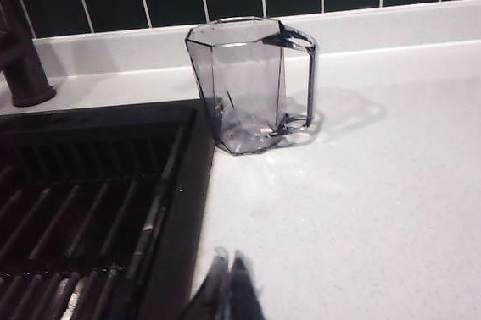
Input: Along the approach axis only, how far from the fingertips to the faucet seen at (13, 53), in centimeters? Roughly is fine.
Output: Approx. 33 cm
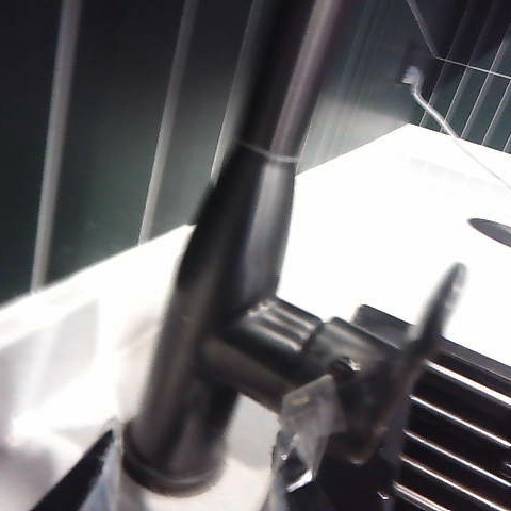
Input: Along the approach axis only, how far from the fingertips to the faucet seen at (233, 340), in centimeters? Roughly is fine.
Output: Approx. 7 cm
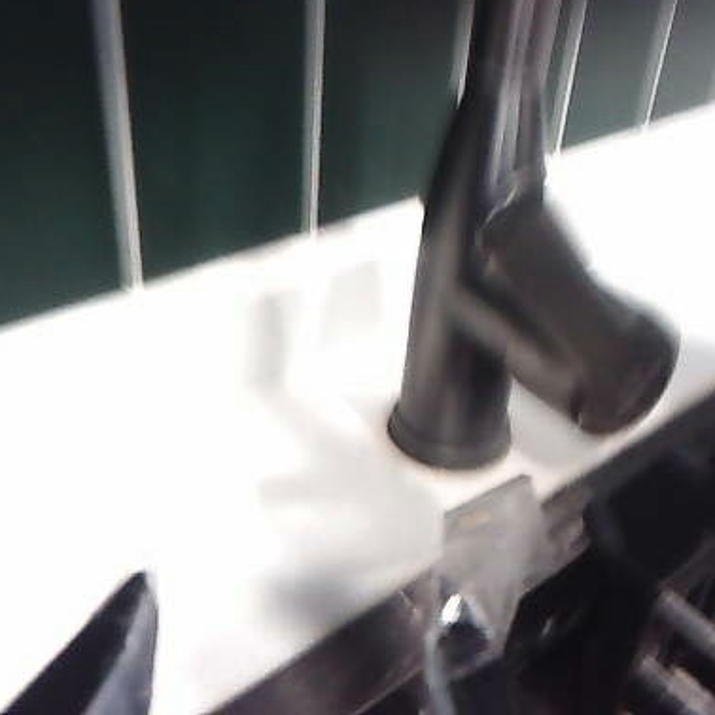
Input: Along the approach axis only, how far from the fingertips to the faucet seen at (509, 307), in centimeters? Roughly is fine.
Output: Approx. 15 cm
